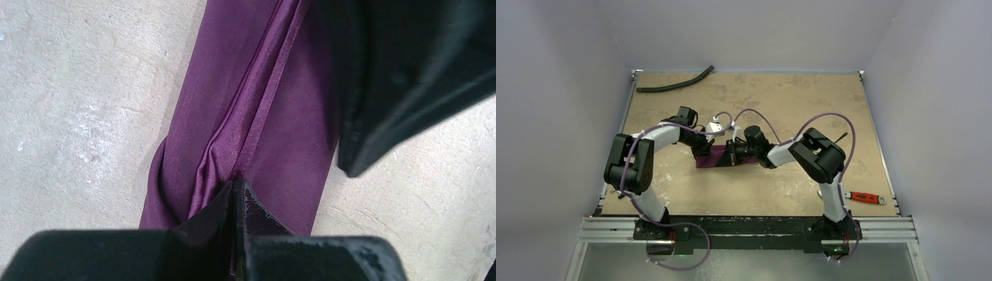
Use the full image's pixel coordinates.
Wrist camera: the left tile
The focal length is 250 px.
The range from the camera to point (191, 17) is 13.5 centimetres.
Between the napkin at (258, 105) and point (343, 197), the one more in the foreground is the napkin at (258, 105).
The real-world distance between point (443, 62) and the napkin at (258, 105) is approximately 9.3 centimetres.
Seen from the camera, point (161, 32) lies at a depth of 13.4 centimetres.
The scene depth at point (245, 134) is 14.5 centimetres.
